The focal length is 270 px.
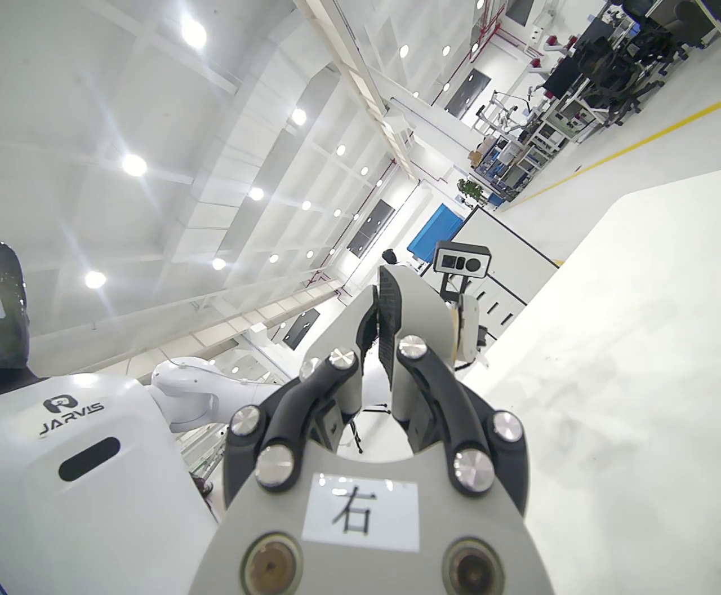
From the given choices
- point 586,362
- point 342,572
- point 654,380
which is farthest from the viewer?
point 586,362

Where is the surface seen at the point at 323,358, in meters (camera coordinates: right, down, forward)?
(-0.013, 0.026, 0.090)

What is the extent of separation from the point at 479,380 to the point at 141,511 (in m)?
0.59

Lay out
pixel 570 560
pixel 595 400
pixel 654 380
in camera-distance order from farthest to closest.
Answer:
pixel 595 400
pixel 654 380
pixel 570 560

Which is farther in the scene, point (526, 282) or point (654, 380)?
point (526, 282)

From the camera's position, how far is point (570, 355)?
1.234ft

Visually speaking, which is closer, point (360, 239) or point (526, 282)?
point (526, 282)

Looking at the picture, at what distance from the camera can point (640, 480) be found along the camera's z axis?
194mm

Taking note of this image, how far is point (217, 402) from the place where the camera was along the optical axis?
0.51m

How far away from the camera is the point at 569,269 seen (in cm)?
53.5

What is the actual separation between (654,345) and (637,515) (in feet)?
0.56

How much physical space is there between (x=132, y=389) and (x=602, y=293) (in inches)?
28.77

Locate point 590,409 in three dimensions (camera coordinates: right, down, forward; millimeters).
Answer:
(254, 143, 288)

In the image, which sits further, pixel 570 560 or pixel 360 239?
pixel 360 239

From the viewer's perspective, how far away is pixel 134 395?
384mm

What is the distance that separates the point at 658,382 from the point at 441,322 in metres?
0.30

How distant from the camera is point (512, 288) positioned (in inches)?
76.79

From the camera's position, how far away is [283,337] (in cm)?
599.6

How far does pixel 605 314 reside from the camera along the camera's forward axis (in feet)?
1.18

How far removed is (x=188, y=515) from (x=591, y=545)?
0.45 m

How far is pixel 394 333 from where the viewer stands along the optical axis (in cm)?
10.2

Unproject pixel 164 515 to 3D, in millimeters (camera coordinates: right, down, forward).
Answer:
(-250, 293, 306)
